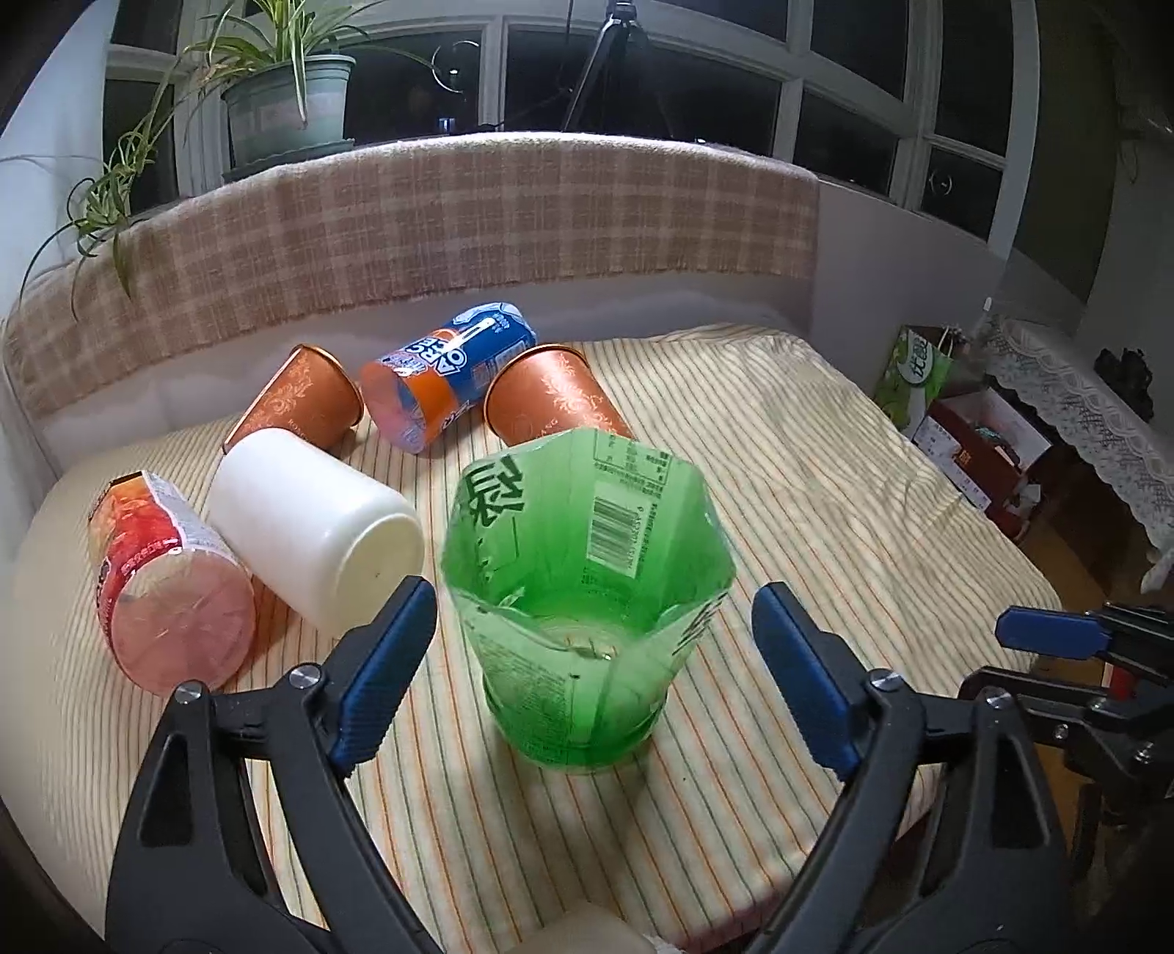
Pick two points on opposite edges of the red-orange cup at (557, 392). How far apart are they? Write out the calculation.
Real size: about 6.7 cm
Endpoints: (485, 397), (603, 390)
Apparent size = sqrt((603 - 485)^2 + (397 - 390)^2) = 118 px
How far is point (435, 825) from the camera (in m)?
0.121
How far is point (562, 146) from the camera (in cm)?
29.8
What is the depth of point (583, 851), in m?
0.119
